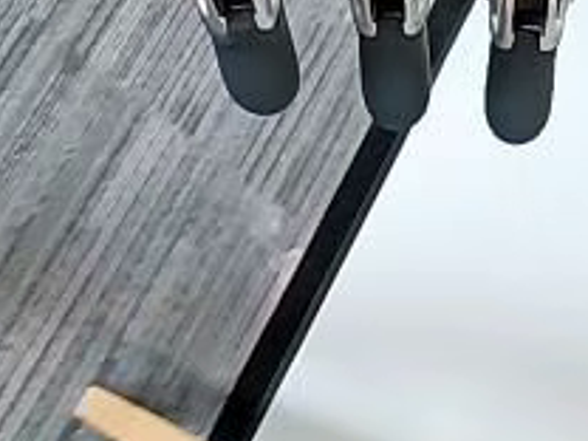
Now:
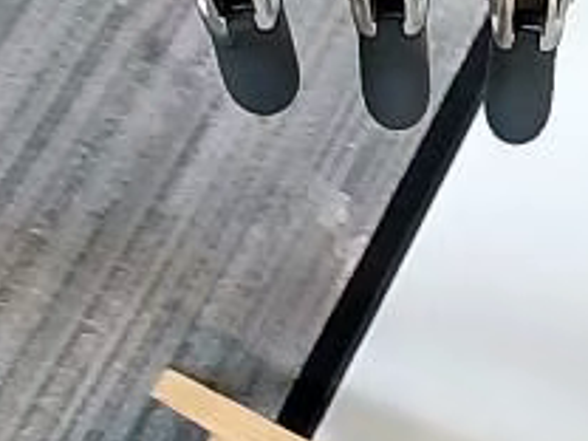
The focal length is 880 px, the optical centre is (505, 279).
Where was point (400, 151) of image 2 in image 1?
[335, 162]
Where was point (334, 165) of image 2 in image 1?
[266, 177]
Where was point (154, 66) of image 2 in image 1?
[72, 79]
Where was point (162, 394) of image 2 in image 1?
[85, 412]
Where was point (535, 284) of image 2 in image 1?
[463, 293]
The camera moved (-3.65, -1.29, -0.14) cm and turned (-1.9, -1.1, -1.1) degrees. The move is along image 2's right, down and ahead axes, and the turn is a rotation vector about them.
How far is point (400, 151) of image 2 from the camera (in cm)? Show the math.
Same point in image 1: (335, 162)
Lens distortion: small
Without the rotation = (335, 162) rotated by (1.9, 1.1, 1.1) degrees = (354, 130)
Shift in x = 354 - 400 = -46 px
Pixels from centre = 354 - 505 = -151 px
Depth = (focal length * move right - pixels from centre * move ahead) / shift = (880 * (-3.65) - (-151) * (-0.14)) / (-46) = (-3212 - 21.14) / (-46) = -3233.14 / (-46) = 70.3 cm
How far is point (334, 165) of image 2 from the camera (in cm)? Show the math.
Same point in image 1: (266, 177)
Lens distortion: small
Without the rotation = (266, 177) rotated by (1.9, 1.1, 1.1) degrees = (285, 143)
Shift in x = 285 - 334 = -49 px
Pixels from centre = 285 - 505 = -220 px
Depth = (focal length * move right - pixels from centre * move ahead) / shift = (880 * (-3.65) - (-220) * (-0.14)) / (-49) = (-3212 - 30.8) / (-49) = -3242.8 / (-49) = 66.2 cm
